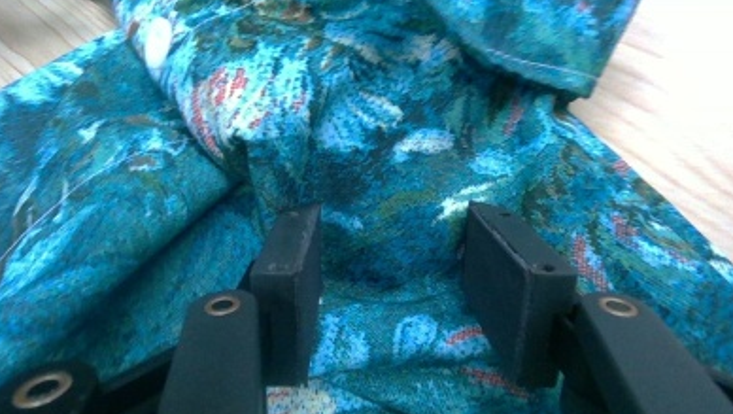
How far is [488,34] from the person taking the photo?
103 millimetres

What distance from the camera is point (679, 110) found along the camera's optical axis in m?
0.133

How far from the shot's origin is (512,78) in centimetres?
11.0

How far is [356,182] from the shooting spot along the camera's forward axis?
0.320ft

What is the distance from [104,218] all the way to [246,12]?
2.54 inches

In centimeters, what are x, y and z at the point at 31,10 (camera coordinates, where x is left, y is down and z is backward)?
(15.6, -9.1, -18.7)

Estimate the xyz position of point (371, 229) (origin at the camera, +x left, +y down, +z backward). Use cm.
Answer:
(-0.1, 0.5, -9.3)

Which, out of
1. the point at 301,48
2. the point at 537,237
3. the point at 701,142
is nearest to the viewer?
the point at 537,237

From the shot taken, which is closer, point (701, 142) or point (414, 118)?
point (414, 118)

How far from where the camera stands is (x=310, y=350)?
0.078 metres

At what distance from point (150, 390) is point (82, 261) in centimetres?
4.2

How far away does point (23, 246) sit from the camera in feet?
0.298

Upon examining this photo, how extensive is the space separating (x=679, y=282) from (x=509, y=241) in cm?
3.9

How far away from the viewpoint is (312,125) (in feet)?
0.316

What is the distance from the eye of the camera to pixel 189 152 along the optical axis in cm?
10.5

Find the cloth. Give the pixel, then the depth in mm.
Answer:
[365,129], 100 mm

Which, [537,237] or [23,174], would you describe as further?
[23,174]
